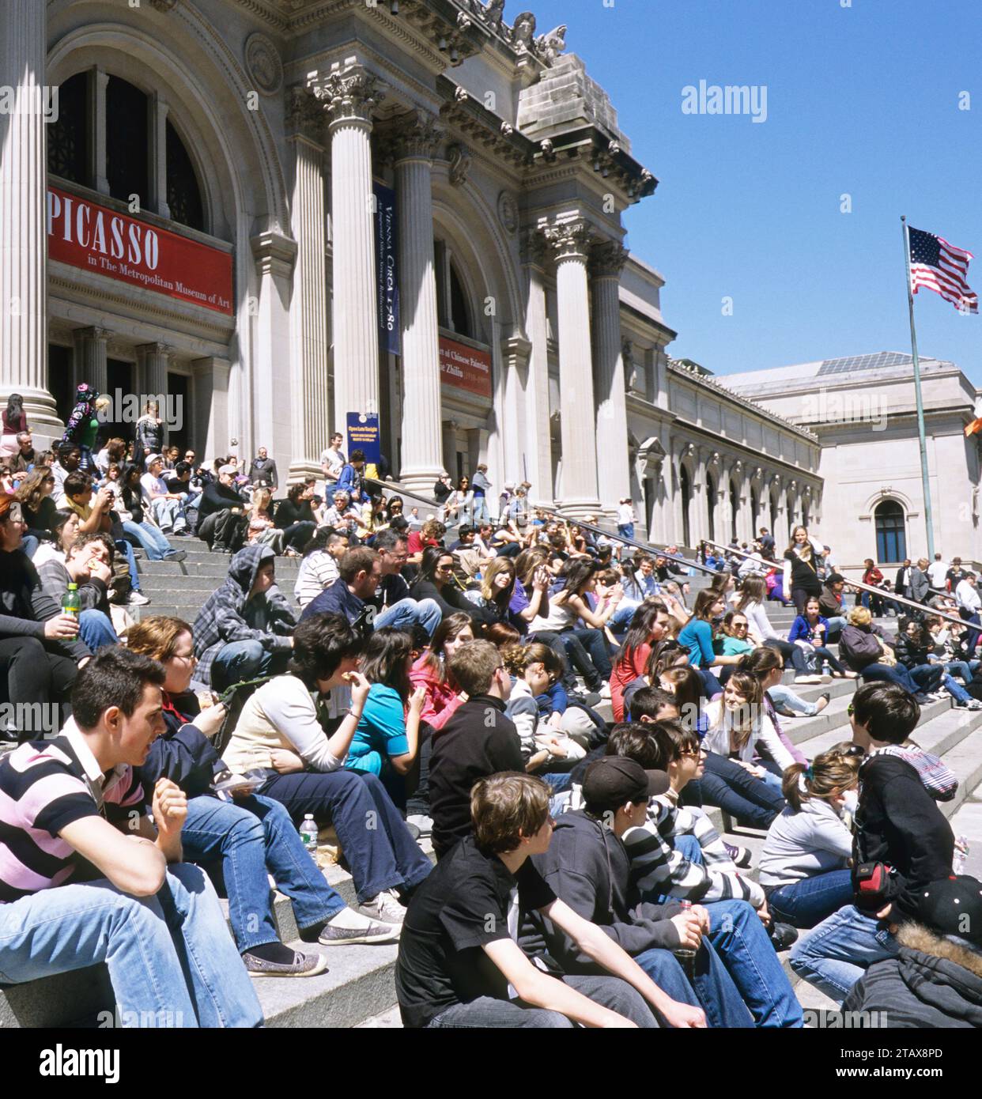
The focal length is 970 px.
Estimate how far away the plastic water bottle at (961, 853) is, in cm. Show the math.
Endpoints: (962, 836), (958, 875)
Real span ~ 19.5 cm
Span in the image = sqrt((962 - 958)**2 + (875 - 836)**2) = 39 px
Distance = focal length * real span / span in the image = 970 * 19.5 / 39 = 485.0 cm
